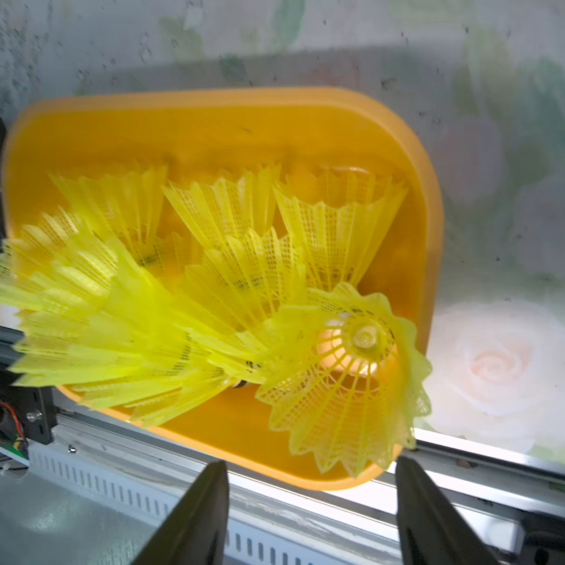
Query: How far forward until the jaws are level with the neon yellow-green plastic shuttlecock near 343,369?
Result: Along the gripper's pointing direction, the neon yellow-green plastic shuttlecock near 343,369 lies ahead of the fingertips by 6.3cm.
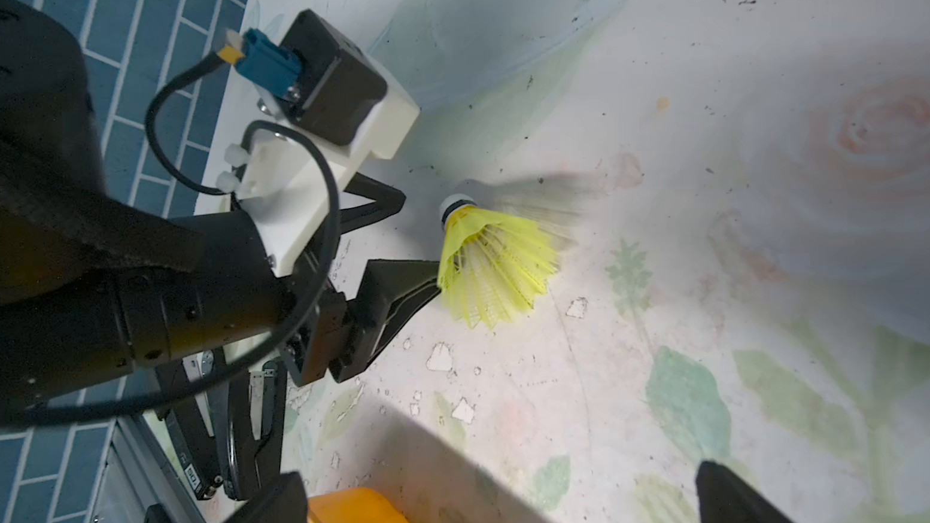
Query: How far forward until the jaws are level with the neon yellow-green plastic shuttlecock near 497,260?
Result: Along the gripper's pointing direction, the neon yellow-green plastic shuttlecock near 497,260 lies ahead of the fingertips by 15.1cm.
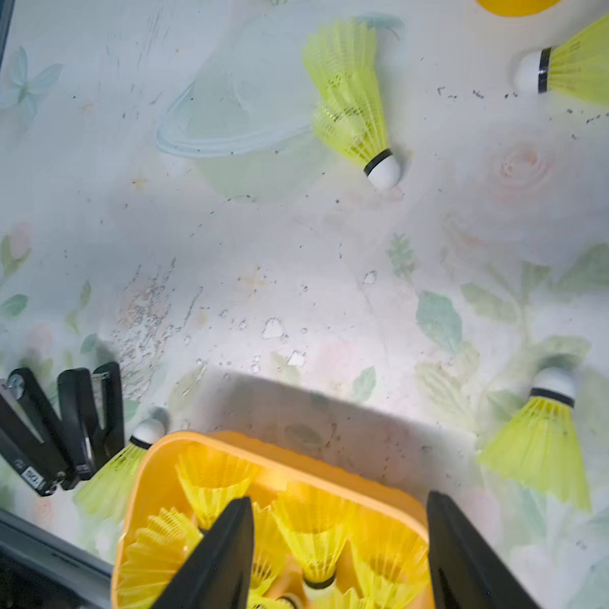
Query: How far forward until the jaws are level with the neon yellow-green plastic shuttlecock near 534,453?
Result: Along the gripper's pointing direction, the neon yellow-green plastic shuttlecock near 534,453 lies ahead of the fingertips by 9.9cm.
